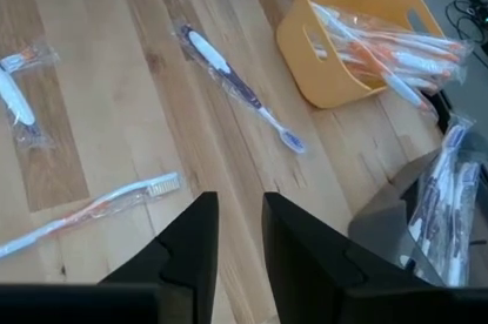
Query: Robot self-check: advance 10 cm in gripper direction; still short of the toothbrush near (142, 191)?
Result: Yes.
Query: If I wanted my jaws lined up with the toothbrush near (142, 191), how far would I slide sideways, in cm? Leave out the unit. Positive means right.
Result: -6.6
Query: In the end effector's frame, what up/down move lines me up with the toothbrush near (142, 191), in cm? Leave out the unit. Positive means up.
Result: -10.0
